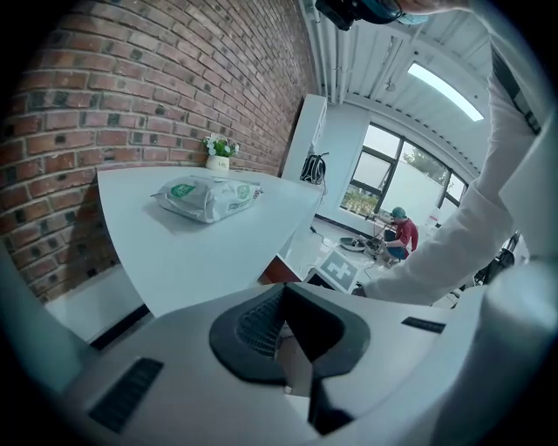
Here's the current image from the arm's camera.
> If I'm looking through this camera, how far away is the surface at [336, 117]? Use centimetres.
221.8 cm
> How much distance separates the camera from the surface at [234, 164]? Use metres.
0.863 m
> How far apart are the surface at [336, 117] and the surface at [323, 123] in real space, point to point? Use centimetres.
102.1 cm
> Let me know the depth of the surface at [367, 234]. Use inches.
109.7 in
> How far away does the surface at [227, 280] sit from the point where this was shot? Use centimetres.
10.1 cm
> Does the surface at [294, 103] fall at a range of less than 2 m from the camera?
Yes
